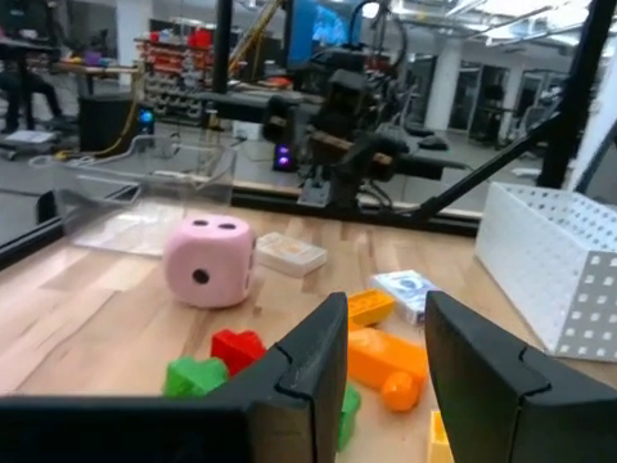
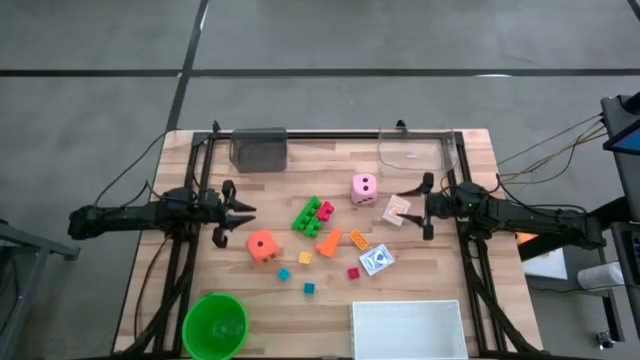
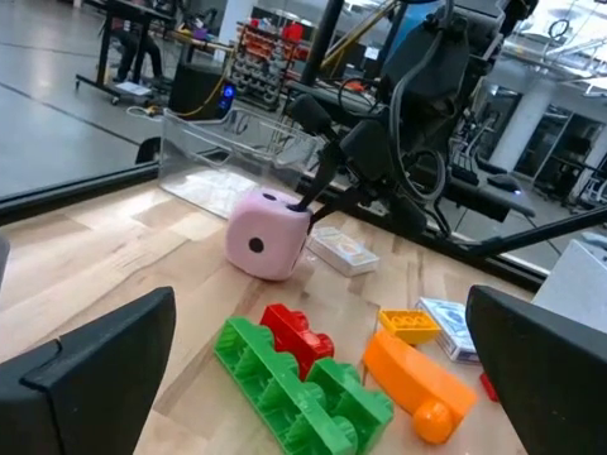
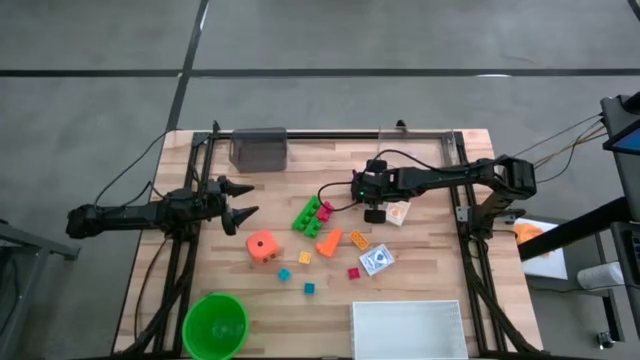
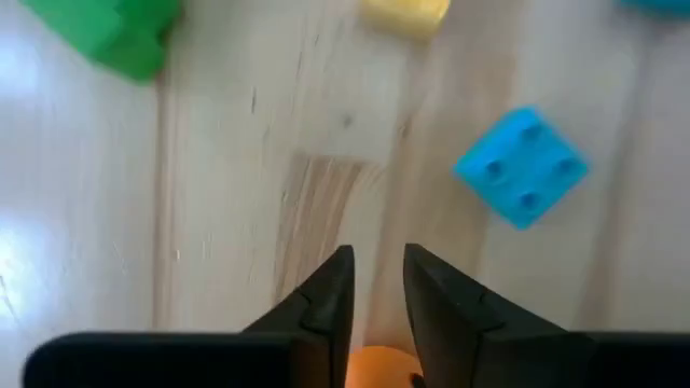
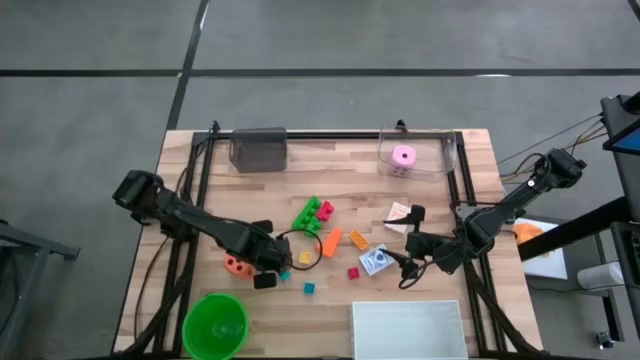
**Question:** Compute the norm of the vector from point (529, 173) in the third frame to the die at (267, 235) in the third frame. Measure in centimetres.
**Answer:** 498.9

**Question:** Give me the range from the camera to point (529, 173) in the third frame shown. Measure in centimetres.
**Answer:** 466.6

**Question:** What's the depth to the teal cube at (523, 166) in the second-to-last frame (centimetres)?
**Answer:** 12.1

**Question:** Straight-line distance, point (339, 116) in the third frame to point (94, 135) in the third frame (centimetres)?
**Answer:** 262.1

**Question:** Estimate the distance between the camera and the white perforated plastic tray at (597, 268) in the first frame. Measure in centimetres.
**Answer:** 36.5

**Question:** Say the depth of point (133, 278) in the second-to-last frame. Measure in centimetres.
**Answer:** 16.3

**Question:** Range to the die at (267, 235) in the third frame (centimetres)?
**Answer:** 42.7

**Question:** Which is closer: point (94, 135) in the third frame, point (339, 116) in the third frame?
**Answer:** point (339, 116) in the third frame

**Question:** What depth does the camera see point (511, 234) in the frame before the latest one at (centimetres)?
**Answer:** 14.6

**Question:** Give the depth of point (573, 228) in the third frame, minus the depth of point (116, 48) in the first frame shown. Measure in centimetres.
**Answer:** -391.7

